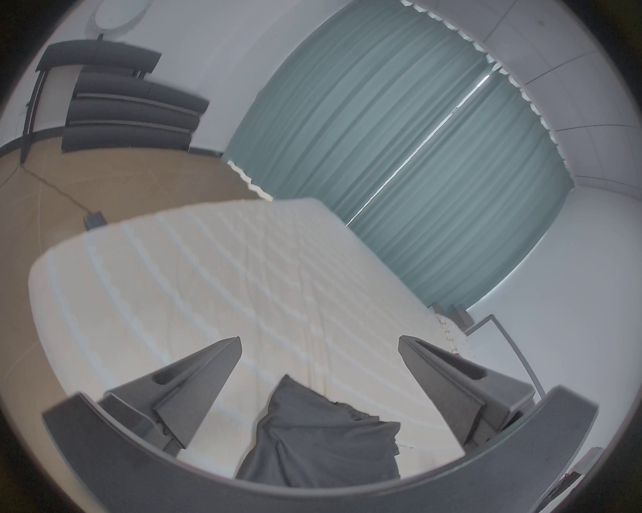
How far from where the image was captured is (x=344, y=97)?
4.007ft

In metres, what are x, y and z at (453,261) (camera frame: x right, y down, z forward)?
(1.319, 0.047, 1.461)

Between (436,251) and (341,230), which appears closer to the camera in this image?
(341,230)

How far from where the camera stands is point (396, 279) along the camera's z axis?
1.299 metres

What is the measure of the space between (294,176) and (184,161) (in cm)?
107.3

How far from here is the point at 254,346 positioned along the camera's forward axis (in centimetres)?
25.9

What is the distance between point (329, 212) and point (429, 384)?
1385 mm

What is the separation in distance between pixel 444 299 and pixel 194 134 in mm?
3085

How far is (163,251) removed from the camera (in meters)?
0.243

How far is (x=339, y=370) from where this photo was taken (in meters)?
0.337

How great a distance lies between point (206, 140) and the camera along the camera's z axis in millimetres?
1382

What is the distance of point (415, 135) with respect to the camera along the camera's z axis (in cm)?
119.2

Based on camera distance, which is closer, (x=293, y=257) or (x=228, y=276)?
(x=228, y=276)

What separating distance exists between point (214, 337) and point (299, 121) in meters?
1.846

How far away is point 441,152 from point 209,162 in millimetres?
2311

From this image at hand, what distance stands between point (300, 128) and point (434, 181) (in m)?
1.329

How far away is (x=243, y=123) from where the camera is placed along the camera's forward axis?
59.62 inches

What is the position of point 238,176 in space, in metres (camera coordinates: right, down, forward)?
(-0.925, -0.914, 1.754)

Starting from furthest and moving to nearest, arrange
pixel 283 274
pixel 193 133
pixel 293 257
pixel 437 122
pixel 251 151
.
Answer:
pixel 251 151
pixel 193 133
pixel 437 122
pixel 293 257
pixel 283 274

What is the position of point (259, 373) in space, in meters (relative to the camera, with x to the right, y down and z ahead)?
(-0.094, 0.182, 0.231)

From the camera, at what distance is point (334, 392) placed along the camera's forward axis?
0.943 ft

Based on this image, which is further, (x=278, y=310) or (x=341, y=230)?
(x=341, y=230)

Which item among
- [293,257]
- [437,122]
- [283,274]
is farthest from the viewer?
[437,122]
